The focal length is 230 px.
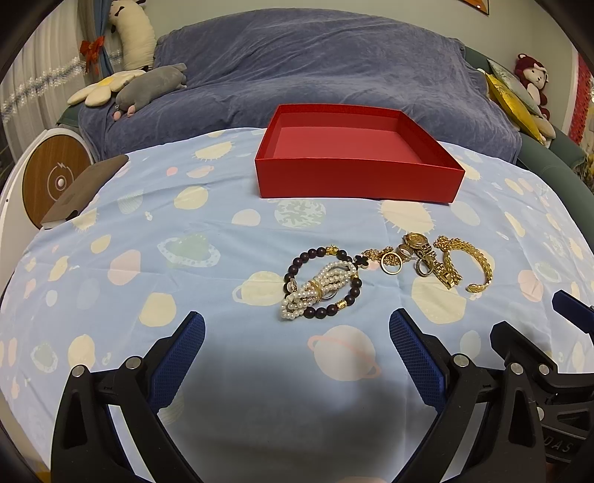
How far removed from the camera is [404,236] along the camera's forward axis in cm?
20.8

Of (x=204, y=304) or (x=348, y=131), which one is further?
(x=348, y=131)

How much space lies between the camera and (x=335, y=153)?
326 millimetres

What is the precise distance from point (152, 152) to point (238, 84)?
741 millimetres

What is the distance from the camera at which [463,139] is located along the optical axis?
714 millimetres

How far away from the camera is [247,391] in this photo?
0.124 metres

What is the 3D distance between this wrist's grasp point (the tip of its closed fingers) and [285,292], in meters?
0.045

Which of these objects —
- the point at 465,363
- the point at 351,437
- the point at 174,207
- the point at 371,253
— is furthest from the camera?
the point at 174,207

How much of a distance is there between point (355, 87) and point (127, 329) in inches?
38.43

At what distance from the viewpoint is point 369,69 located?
866 mm

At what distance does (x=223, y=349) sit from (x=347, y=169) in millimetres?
198

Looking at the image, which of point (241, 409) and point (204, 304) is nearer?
point (241, 409)

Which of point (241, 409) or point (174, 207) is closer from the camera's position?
point (241, 409)

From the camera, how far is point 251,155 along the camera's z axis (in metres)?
0.323

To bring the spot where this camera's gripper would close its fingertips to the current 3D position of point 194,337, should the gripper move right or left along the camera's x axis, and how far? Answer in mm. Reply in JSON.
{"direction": "left", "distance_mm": 50}

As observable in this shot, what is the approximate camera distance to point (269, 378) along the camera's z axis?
5.14 inches

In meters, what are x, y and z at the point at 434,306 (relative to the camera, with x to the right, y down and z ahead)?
(0.110, 0.046, 0.160)

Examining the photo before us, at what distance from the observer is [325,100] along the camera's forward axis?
70.4cm

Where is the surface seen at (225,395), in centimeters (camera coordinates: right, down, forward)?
(-4.7, 9.3, 12.1)

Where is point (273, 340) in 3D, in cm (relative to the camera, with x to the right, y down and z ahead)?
(-1.7, 6.2, 14.9)

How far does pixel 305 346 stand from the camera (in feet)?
0.479

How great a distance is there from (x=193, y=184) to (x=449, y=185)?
32.3cm

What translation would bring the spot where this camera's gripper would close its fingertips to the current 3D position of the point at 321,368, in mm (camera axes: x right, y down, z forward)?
(15, 42, 5)

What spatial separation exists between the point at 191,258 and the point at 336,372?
0.157 m

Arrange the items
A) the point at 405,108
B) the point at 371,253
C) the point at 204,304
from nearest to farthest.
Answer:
the point at 204,304 < the point at 371,253 < the point at 405,108

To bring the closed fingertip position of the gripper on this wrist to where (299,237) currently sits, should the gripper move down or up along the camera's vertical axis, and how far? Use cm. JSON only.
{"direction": "up", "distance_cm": 4.7}

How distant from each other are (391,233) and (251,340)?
16.2cm
